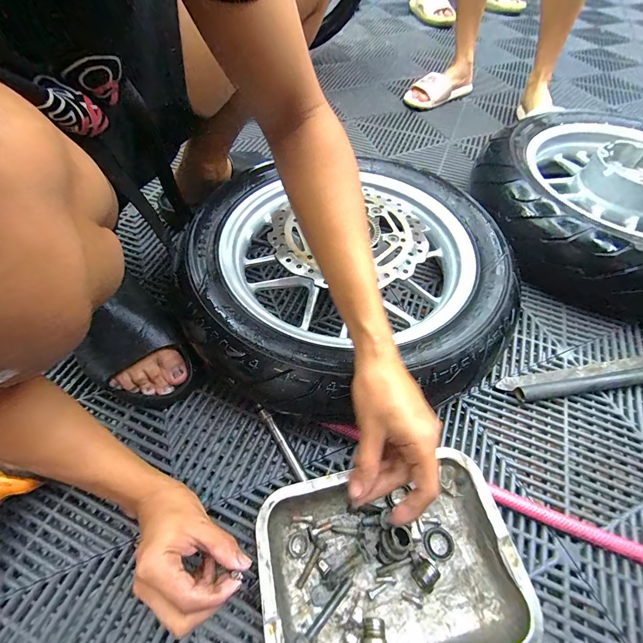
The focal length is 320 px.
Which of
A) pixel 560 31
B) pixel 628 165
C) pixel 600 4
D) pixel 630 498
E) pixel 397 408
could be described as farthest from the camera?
pixel 600 4

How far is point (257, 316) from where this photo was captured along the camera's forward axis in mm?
404

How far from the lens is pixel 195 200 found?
561 mm

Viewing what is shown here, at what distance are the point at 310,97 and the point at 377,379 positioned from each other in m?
0.253

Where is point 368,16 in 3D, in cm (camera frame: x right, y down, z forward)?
(19.7, -126.8, 134.2)

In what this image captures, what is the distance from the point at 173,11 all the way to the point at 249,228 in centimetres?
26.5

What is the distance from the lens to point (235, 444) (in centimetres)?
43.2

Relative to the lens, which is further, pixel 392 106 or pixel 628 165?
pixel 392 106

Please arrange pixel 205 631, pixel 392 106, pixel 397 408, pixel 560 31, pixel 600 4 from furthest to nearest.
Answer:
pixel 600 4
pixel 392 106
pixel 560 31
pixel 205 631
pixel 397 408

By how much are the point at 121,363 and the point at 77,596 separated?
251 millimetres

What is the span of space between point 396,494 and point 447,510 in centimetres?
6.2

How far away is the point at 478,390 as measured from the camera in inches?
18.65

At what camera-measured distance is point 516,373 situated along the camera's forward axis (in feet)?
1.590

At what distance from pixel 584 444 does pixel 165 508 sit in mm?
519

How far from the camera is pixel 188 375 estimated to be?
1.468 feet

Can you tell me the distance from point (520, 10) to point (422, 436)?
2126 millimetres

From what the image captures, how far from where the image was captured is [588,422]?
45.1 centimetres

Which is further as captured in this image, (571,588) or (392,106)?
(392,106)

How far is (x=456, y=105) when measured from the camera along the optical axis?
975 mm

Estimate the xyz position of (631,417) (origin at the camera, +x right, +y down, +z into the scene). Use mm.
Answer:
(437, 136, 455)

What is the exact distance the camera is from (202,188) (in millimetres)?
577

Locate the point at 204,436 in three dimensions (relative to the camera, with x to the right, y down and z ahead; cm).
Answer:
(-15.9, 15.6, 43.7)

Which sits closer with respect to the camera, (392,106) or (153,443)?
(153,443)
